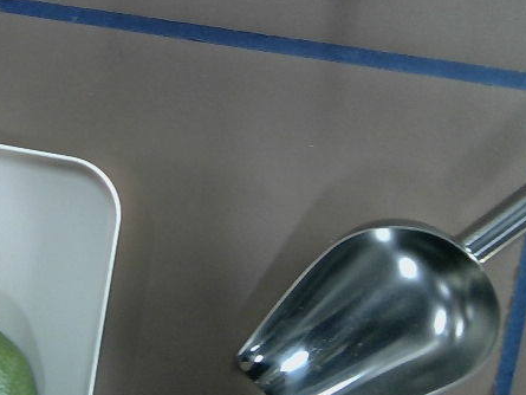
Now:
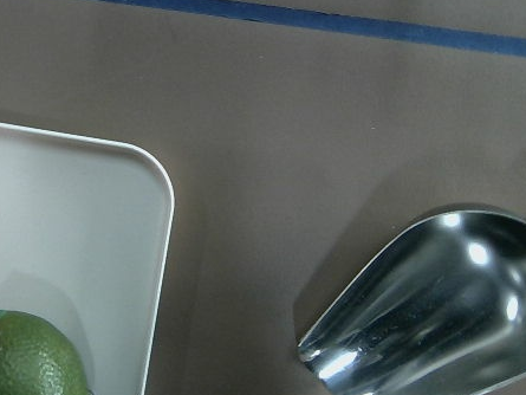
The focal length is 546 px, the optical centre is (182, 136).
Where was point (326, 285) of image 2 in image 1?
[267, 296]
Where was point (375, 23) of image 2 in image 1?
[313, 44]
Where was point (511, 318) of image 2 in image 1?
[439, 331]
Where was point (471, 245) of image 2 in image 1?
[401, 259]
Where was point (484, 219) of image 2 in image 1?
[412, 234]
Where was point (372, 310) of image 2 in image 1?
[307, 320]
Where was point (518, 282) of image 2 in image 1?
[446, 295]
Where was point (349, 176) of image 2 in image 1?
[289, 191]
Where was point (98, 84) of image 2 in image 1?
[50, 99]
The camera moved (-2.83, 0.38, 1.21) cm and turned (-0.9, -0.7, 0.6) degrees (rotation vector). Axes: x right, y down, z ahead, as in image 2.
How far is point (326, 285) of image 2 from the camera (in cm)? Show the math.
Same point in image 1: (267, 296)
Lens distortion: small
Corrected for the turn = (267, 296) rotated by (0.9, 0.7, -0.6) degrees = (275, 286)
Shift in x = 275 - 326 = -51 px
Pixels from centre = 275 - 182 = 93 px
Depth = (focal length * move right - pixels from centre * move ahead) / shift = (546 * (-2.83) - 93 * 1.21) / (-51) = (-1545.18 - 112.53) / (-51) = -1657.71 / (-51) = 32.5 cm
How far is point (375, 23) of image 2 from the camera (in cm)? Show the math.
Same point in image 1: (313, 44)
Lens distortion: small
Corrected for the turn = (313, 44) rotated by (0.9, 0.7, -0.6) degrees = (319, 33)
Shift in x = 319 - 375 = -56 px
Pixels from centre = 319 - 182 = 137 px
Depth = (focal length * move right - pixels from centre * move ahead) / shift = (546 * (-2.83) - 137 * 1.21) / (-56) = (-1545.18 - 165.77) / (-56) = -1710.95 / (-56) = 30.6 cm
